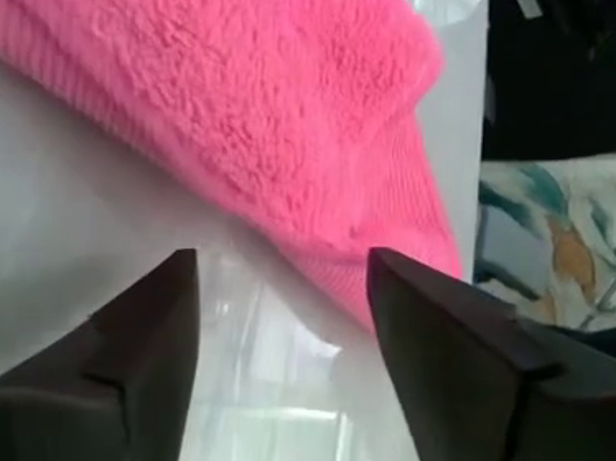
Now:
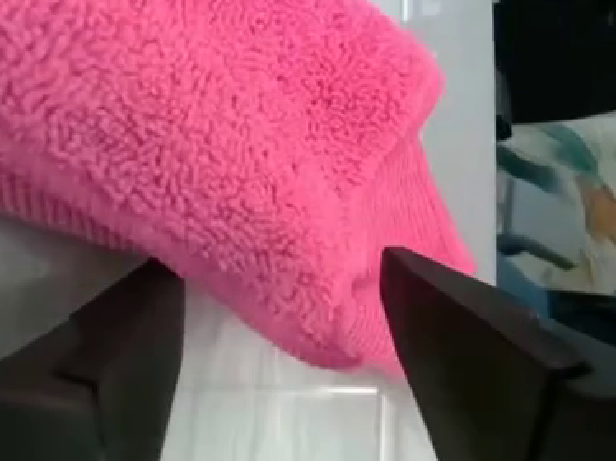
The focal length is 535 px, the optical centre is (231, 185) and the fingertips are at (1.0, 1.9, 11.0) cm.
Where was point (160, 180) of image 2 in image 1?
[176, 82]
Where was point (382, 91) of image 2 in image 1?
[389, 58]
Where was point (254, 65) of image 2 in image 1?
[277, 10]
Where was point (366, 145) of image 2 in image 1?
[369, 106]
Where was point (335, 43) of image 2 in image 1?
[351, 7]
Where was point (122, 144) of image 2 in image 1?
[150, 41]
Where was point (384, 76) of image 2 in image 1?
[392, 45]
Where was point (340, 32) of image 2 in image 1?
out of view
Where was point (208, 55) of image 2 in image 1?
out of view
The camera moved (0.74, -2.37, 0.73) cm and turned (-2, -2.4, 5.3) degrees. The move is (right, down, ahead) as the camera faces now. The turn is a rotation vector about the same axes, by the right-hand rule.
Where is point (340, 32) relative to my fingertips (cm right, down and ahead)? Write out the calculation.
Same point in image 1: out of view, so can't triangulate
Estimated depth ~ 13.4 cm
Right of the camera = (x - centre x) * depth / focal length = (340 - 231) * 13.4 / 535 = 2.7 cm
Down from the camera = (y - centre y) * depth / focal length = (32 - 185) * 13.4 / 535 = -3.8 cm
From the fingertips = (right, down, depth) - fingertips = (2.7, -3.8, 13.4) - (1.0, 1.9, 11.0) = (1.7, -5.7, 2.4) cm
Between the fingers? no
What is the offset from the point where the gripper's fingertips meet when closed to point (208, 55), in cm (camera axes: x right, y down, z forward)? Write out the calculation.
Same point in image 1: out of view, so can't triangulate
Estimated depth ~ 10.7 cm
Right of the camera = (x - centre x) * depth / focal length = (208 - 231) * 10.7 / 535 = -0.5 cm
Down from the camera = (y - centre y) * depth / focal length = (55 - 185) * 10.7 / 535 = -2.6 cm
From the fingertips = (right, down, depth) - fingertips = (-0.5, -2.6, 10.7) - (1.0, 1.9, 11.0) = (-1.5, -4.5, -0.3) cm
Between the fingers? no
